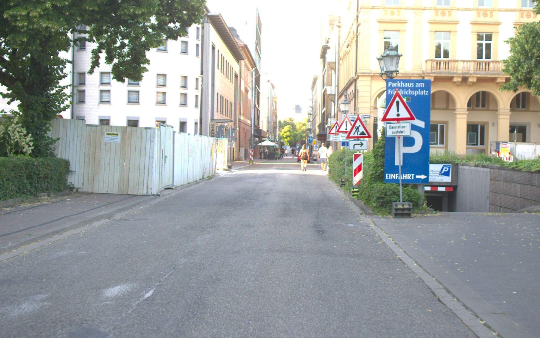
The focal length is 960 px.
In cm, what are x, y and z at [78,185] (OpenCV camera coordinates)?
(-560, 59, 2841)

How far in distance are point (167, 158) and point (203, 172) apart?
37.9 feet

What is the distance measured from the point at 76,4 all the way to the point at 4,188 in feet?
15.4

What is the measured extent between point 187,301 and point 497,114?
7017cm

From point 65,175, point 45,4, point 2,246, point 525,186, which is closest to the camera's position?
point 2,246

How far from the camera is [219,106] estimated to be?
243ft

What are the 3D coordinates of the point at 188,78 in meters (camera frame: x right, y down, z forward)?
(-5.53, -6.01, 67.23)

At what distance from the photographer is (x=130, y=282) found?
11117 millimetres

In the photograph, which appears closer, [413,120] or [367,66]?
[413,120]

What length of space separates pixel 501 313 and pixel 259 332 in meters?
2.65

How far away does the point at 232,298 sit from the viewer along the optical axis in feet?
33.1

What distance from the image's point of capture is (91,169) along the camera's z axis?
28641mm

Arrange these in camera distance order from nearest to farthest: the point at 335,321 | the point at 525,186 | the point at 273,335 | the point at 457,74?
the point at 273,335, the point at 335,321, the point at 525,186, the point at 457,74

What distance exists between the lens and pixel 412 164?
23.7m

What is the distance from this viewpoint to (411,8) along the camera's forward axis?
240ft

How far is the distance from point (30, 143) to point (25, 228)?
10.0 m

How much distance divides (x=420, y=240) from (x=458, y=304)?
7.06 m

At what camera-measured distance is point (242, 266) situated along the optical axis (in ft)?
42.2

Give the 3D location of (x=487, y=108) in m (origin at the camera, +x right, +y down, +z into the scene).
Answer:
(17.56, -4.52, 77.02)

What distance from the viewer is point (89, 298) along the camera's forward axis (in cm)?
986

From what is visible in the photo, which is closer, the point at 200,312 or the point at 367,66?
the point at 200,312

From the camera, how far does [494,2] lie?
240ft

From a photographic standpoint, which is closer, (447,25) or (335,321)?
(335,321)
